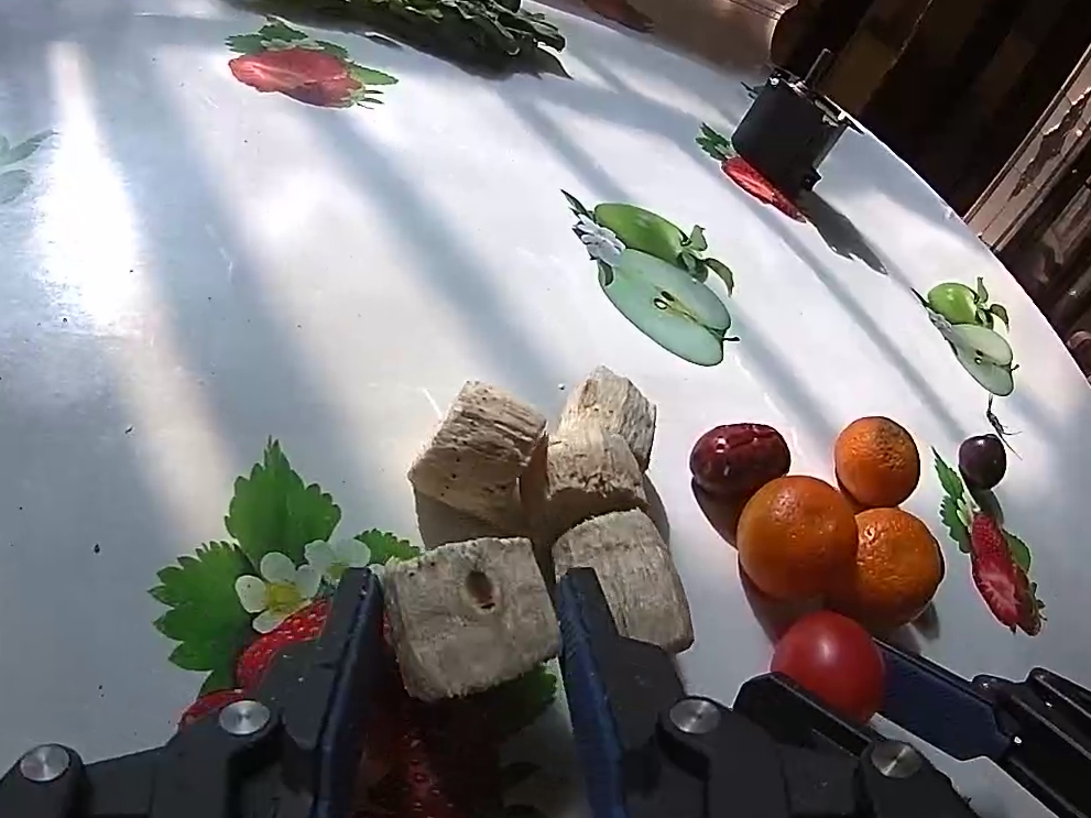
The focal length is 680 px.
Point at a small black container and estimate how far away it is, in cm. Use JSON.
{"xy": [787, 132], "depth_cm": 35.6}
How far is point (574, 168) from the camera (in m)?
0.28
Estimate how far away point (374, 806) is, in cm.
10.7
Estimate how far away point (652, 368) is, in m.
0.21
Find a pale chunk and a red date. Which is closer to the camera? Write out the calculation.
Pale chunk: at (469, 609), depth ≈ 11.1 cm
Red date: at (732, 459), depth ≈ 17.5 cm
Comparison: 11.1 < 17.5
Closer: pale chunk
